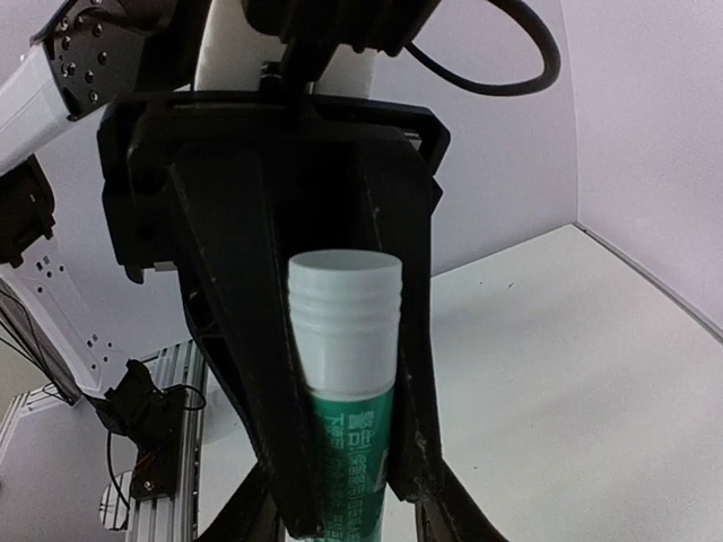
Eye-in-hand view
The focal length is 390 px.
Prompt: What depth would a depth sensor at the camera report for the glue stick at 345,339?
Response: about 61 millimetres

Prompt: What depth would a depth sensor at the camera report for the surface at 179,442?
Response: about 474 millimetres

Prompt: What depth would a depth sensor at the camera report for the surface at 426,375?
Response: about 76 millimetres

